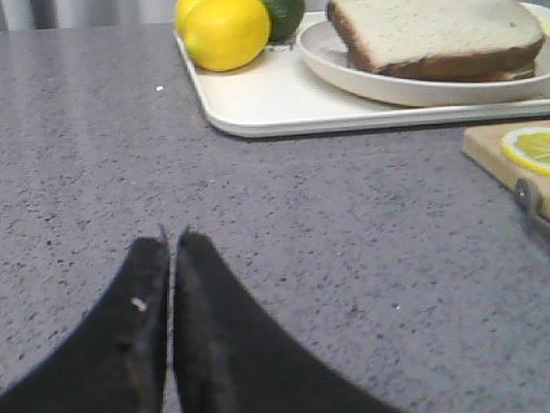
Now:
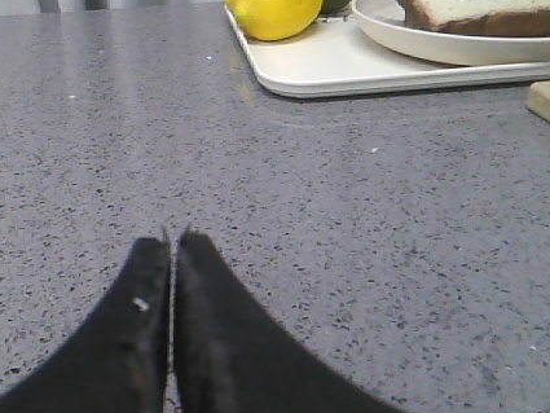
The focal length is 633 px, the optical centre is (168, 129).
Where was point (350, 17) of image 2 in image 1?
[296, 48]
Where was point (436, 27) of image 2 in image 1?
[377, 69]
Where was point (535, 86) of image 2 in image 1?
[469, 131]
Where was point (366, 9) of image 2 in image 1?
[312, 42]
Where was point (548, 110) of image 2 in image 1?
[480, 157]
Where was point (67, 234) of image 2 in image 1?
[17, 294]
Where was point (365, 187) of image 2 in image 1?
[310, 238]
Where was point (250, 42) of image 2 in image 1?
[200, 73]
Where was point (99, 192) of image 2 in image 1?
[48, 244]
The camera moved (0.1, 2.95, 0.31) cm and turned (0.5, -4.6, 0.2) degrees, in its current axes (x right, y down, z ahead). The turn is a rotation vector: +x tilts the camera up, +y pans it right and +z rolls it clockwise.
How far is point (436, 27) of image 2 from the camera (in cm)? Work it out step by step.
Same point in image 1: (377, 69)
Lens distortion: small
With the camera's turn undone = (377, 69) rotated by (-0.5, 4.6, -0.2) degrees = (435, 72)
Parallax in y = 72 − 27 = 45 px
Pixels from centre = 72 − 129 = -57 px
Depth = (focal length × move down − pixels from centre × move ahead) ÷ parallax = (633 × 2.95 − (-57) × 0.31) ÷ 45 = (1867.35 − (-17.67)) ÷ 45 = 1885.02 ÷ 45 = 41.9 cm
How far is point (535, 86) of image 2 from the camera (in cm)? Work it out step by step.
Same point in image 1: (469, 131)
Lens distortion: small
With the camera's turn undone = (469, 131) rotated by (-0.5, 4.6, -0.2) degrees = (534, 136)
Parallax in y = 136 − 86 = 50 px
Pixels from centre = 136 − 129 = 7 px
Depth = (focal length × move down − pixels from centre × move ahead) ÷ parallax = (633 × 2.95 − 7 × 0.31) ÷ 50 = (1867.35 − 2.17) ÷ 50 = 1865.18 ÷ 50 = 37.3 cm
